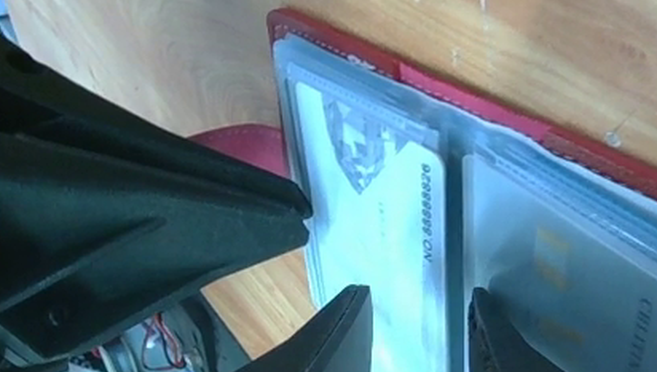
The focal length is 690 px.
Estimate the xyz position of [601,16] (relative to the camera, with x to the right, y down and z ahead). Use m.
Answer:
(0.043, -0.027, 0.103)

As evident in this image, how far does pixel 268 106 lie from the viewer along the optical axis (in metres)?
0.229

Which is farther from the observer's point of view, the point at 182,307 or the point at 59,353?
the point at 182,307

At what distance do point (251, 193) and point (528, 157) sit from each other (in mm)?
84

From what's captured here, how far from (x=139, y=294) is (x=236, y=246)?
33 mm

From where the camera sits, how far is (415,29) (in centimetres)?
14.6

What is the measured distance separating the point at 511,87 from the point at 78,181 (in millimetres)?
105

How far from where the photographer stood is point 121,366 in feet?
2.662

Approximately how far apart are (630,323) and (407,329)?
0.075m

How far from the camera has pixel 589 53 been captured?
0.108 m

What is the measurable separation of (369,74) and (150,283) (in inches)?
3.47

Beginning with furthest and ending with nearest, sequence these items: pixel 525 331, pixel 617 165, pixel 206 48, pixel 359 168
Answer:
pixel 206 48, pixel 359 168, pixel 525 331, pixel 617 165

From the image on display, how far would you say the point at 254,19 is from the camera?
0.214 metres

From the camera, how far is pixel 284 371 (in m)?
0.095

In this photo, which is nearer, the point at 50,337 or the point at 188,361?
the point at 50,337

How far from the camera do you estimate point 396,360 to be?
187 millimetres

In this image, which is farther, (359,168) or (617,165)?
(359,168)

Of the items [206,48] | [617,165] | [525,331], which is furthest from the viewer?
[206,48]

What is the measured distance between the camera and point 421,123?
0.462ft

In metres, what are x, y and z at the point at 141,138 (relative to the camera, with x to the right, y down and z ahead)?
(-0.047, -0.012, 0.187)

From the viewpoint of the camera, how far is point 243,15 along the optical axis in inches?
8.65

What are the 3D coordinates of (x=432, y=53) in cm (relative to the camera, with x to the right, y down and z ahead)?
(2.2, -2.8, 14.4)

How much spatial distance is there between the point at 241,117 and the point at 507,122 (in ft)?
0.455
